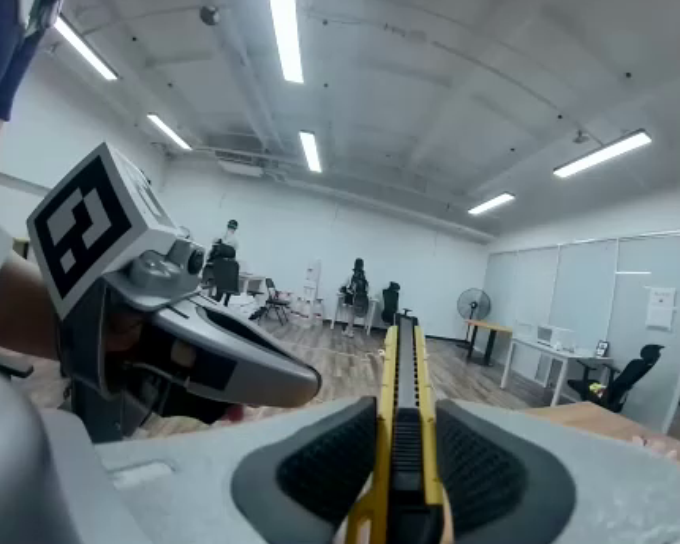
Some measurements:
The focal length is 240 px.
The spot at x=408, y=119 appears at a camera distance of three hundred fifty-three centimetres.
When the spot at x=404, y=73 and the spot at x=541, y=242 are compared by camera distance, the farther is the spot at x=541, y=242.
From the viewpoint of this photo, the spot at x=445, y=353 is four hundred thirty-two centimetres away.
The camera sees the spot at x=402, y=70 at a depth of two hundred sixty centimetres.
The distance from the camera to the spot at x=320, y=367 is two hundred ninety-eight centimetres.
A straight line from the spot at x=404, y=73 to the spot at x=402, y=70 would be six centimetres long.
